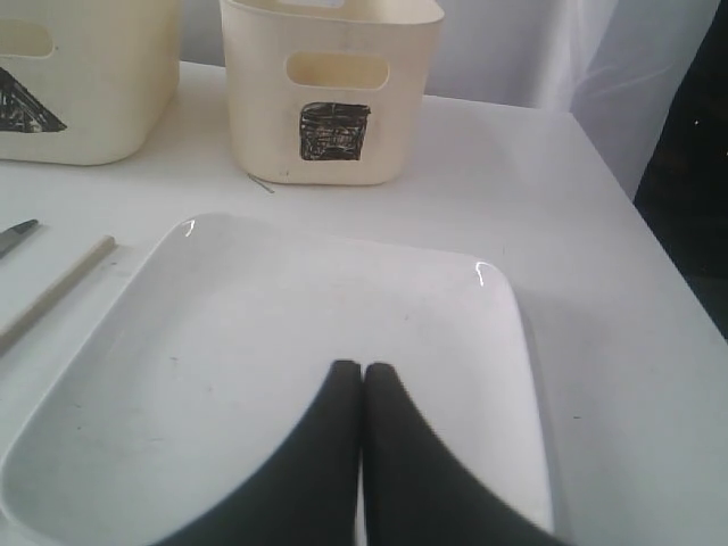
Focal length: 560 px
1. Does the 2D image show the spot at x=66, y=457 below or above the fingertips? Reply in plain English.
The spot at x=66, y=457 appears below the fingertips in the 2D image.
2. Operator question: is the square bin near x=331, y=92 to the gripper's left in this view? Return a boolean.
True
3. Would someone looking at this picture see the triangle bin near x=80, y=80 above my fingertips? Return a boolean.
True.
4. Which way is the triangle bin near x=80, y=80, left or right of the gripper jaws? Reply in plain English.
Relative to the end effector, the triangle bin near x=80, y=80 falls on the left.
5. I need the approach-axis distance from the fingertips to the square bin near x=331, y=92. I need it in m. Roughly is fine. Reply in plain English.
The along-axis distance from the fingertips to the square bin near x=331, y=92 works out to 0.35 m.
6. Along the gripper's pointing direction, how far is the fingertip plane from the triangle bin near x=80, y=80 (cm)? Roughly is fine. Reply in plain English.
Moving straight along its axis, the tool tip reaches the level of the triangle bin near x=80, y=80 after 34 cm.
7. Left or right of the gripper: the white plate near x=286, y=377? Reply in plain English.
Relative to my fingers, the white plate near x=286, y=377 is on my left.
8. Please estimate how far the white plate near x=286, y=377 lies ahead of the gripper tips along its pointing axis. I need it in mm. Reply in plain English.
Ignoring sideways offset, the white plate near x=286, y=377 is ahead of the fingertips along the approach axis by 171 mm.
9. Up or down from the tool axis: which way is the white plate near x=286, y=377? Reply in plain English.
For pointing at the white plate near x=286, y=377, the required vertical shift in the gripper's frame is down.
